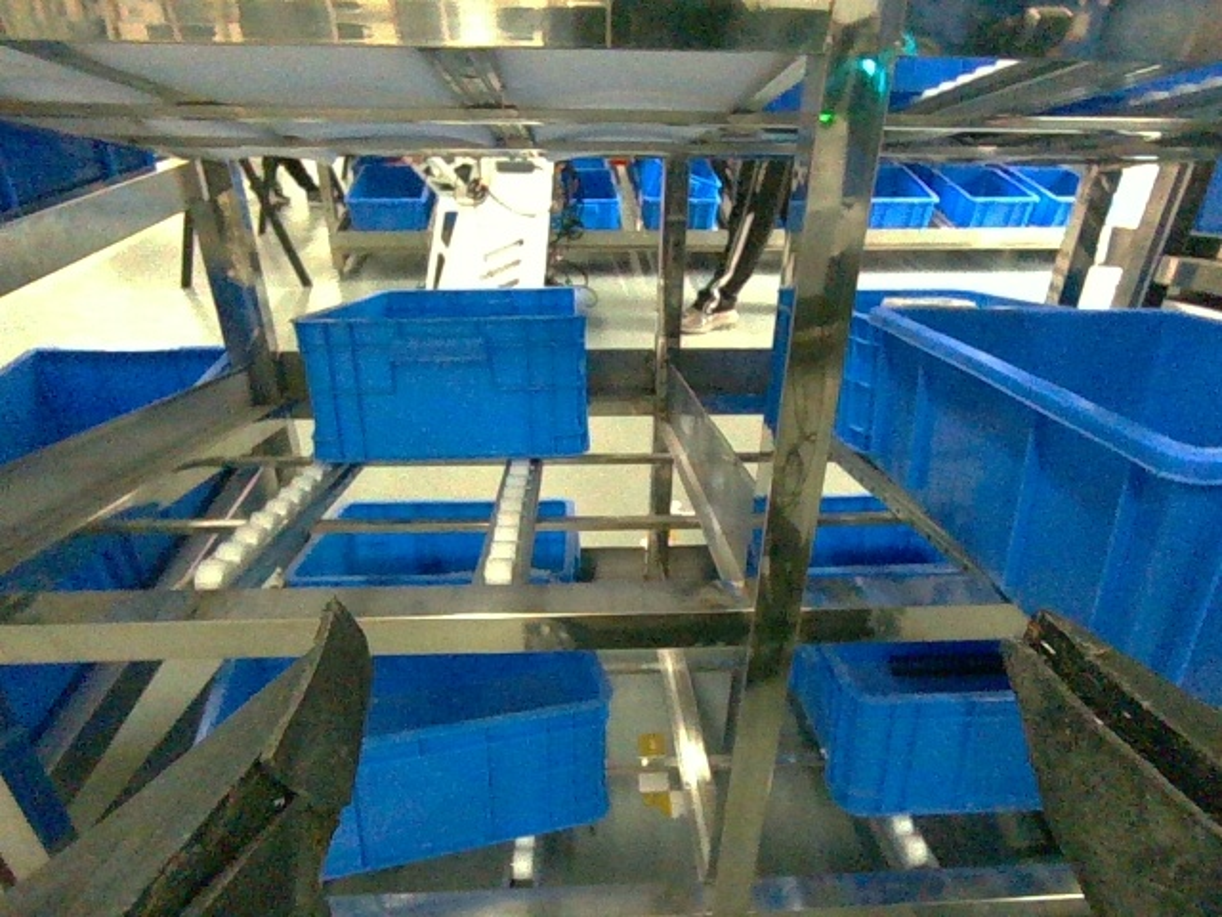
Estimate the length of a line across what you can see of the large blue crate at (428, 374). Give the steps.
Real size ≈ 30.4 cm
Endpoints: (307, 377), (586, 371)
Apparent size = sqrt((586 - 307)^2 + (377 - 371)^2) = 279 px
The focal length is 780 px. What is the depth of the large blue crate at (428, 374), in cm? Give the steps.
Distance = focal length * real size / apparent size = 780 * 30.4 / 279 = 85.0 cm
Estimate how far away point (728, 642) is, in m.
0.602
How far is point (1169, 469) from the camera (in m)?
0.401
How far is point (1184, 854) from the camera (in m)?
0.069
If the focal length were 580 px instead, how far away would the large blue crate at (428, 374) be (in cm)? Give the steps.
Distance = focal length * real size / apparent size = 580 * 30.4 / 279 = 63.2 cm
